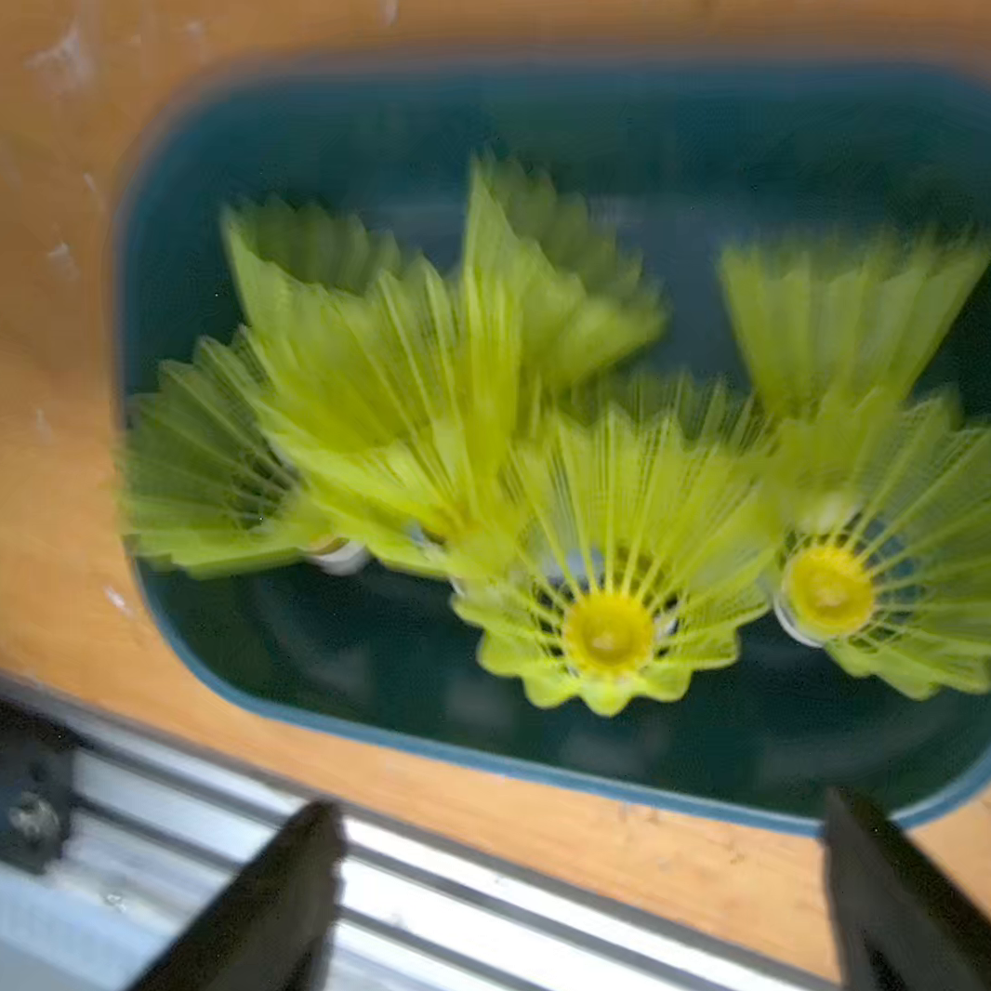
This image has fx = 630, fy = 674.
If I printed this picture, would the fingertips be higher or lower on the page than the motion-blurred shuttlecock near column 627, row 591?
lower
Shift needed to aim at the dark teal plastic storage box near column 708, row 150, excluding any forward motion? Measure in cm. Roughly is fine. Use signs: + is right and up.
4, 9
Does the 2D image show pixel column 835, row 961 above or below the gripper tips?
below
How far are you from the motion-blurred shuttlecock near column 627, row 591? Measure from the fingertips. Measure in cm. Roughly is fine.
6
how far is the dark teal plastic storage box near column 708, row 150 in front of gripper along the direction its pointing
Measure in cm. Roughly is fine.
12
